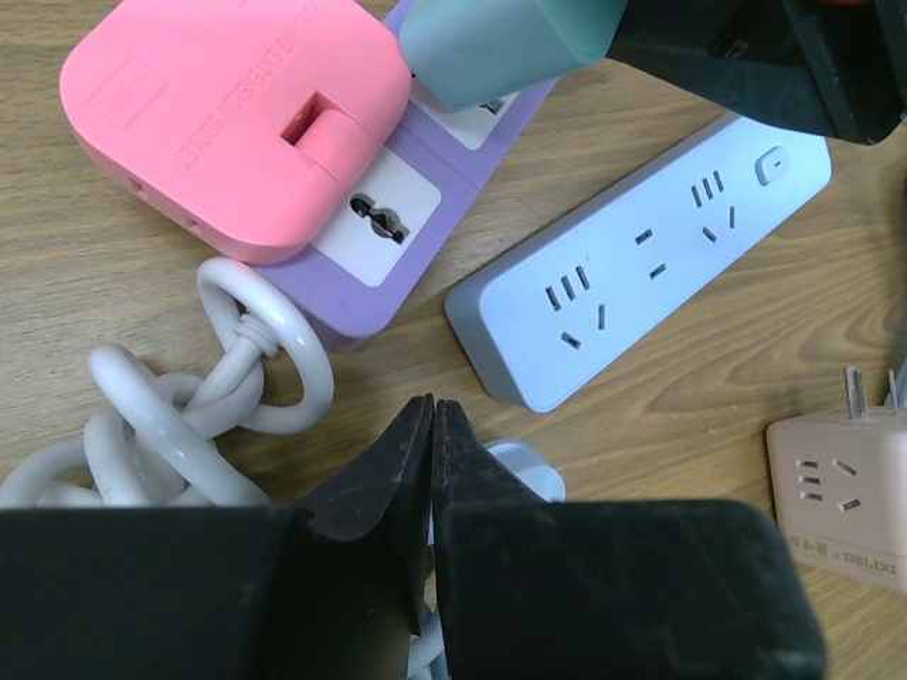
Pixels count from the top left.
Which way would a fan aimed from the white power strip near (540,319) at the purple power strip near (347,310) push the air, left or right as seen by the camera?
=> left
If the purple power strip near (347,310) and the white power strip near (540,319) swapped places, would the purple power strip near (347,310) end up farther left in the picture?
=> no
